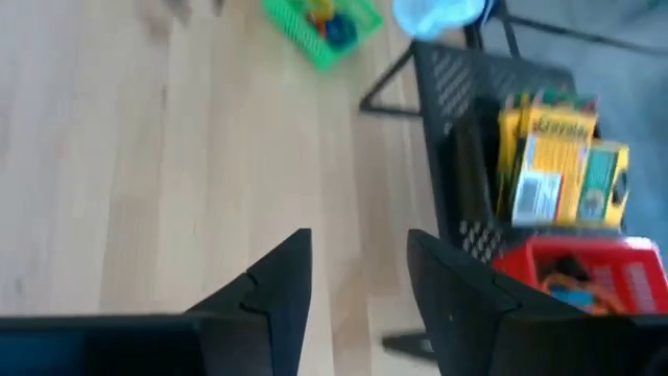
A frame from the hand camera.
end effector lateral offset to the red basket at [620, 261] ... right: 248mm
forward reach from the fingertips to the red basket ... 164mm
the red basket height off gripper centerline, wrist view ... down: 113mm
